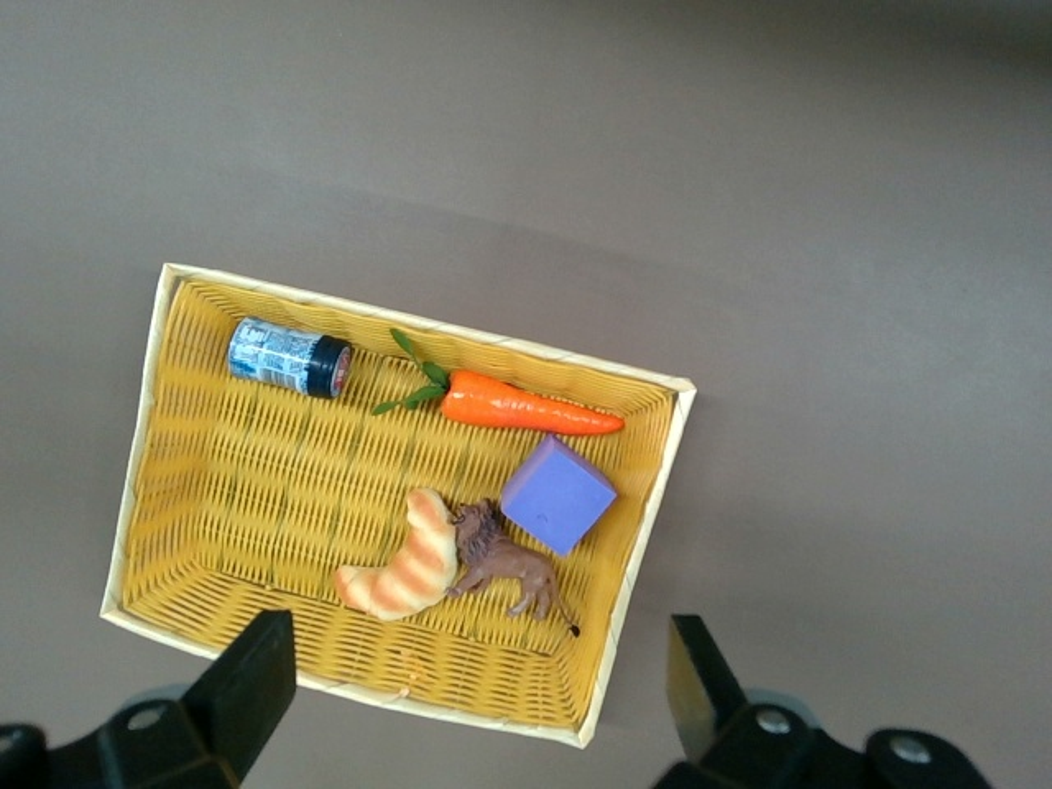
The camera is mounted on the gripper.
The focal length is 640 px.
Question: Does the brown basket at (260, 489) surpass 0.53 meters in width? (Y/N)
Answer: N

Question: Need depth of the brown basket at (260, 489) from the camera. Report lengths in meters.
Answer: about 0.525 meters

